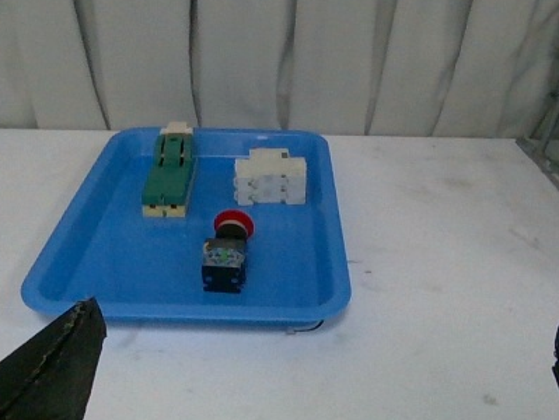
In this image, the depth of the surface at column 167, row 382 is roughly 0.404 metres.
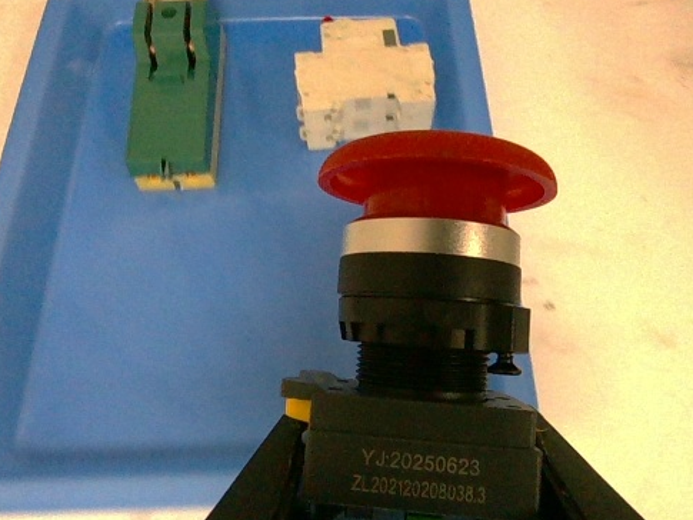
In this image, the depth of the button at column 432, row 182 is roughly 0.084 metres.
